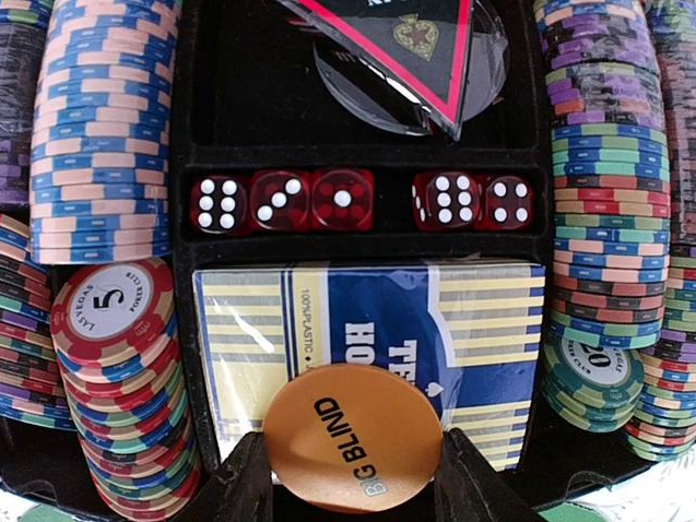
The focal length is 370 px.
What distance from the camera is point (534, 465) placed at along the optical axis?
0.338 feet

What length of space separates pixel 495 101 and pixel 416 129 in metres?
0.030

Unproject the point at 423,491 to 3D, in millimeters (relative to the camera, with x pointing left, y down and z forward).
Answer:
(-23, 72, 99)

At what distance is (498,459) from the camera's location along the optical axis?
9.4cm

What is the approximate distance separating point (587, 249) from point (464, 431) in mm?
59

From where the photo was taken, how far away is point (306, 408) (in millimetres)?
88

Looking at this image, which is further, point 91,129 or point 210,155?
point 210,155

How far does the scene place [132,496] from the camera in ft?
0.262

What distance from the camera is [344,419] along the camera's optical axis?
8.8cm

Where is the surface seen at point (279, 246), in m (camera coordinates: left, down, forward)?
(0.017, -0.004, 0.094)

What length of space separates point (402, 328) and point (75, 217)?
0.080 m

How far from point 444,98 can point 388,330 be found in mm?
60

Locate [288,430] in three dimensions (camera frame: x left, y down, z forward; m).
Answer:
(0.015, 0.044, 0.089)

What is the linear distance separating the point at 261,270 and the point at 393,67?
0.197 ft

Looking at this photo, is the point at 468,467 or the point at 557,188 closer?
the point at 468,467

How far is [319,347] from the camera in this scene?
8.9 cm

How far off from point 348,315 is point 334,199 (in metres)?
0.028

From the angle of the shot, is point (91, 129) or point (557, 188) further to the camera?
point (557, 188)

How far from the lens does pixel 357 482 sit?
0.089 m

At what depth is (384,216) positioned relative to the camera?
108 millimetres

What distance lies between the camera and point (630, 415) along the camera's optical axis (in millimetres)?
86
